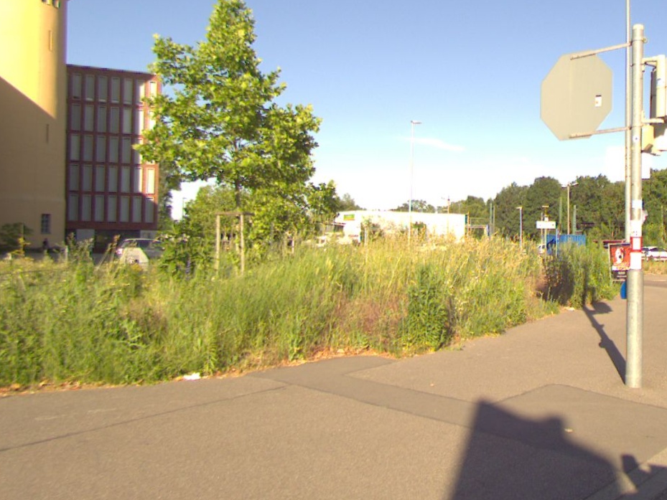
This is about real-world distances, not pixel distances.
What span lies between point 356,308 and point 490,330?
215cm

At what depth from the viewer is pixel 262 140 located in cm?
1556

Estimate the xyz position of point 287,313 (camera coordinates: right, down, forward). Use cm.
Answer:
(-47, 68, 815)

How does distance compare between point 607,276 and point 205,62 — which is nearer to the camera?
point 607,276

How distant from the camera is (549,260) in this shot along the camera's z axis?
12647mm

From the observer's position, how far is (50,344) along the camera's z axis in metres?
6.87

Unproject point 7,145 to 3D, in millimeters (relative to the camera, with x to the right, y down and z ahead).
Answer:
(-29918, -9519, 72317)

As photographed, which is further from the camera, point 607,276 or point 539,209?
point 539,209

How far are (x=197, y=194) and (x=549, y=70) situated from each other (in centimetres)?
4846

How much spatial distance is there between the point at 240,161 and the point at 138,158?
2257 millimetres

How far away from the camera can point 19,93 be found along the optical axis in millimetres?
72593

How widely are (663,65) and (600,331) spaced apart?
4360 mm

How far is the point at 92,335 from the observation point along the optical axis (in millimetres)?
7418

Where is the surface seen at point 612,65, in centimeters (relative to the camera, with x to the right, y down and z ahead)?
(279, -178, 673)

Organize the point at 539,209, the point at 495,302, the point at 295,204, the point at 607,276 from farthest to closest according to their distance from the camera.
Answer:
the point at 539,209, the point at 295,204, the point at 607,276, the point at 495,302

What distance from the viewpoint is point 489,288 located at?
34.2ft

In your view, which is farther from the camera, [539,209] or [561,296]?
[539,209]

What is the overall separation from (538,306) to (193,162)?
24.1 ft

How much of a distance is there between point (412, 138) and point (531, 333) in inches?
1295

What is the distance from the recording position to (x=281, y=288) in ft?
27.5

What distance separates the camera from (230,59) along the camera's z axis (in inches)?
600

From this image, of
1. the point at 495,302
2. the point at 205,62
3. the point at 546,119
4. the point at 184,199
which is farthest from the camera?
the point at 184,199

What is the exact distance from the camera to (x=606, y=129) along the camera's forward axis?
691 cm
